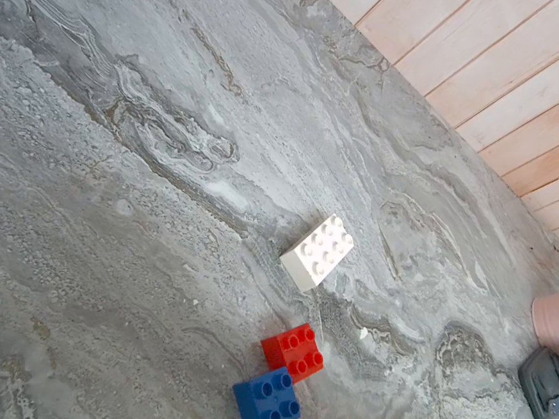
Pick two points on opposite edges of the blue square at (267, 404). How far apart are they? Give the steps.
Real size ≈ 3.5 cm
Edge pixels: (240, 413), (295, 395)
Size in pixels = √((295 - 240)² + (413 - 395)²) = 58 px
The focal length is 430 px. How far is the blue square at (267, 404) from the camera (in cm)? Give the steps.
Depth = focal length · real size / size in pixels = 430 · 3.5 / 58 = 25.9 cm
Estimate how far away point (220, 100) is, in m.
0.34
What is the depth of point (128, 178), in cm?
27.1
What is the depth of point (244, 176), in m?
0.33
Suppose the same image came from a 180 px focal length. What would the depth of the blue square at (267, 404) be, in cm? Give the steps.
Depth = focal length · real size / size in pixels = 180 · 3.5 / 58 = 10.9 cm
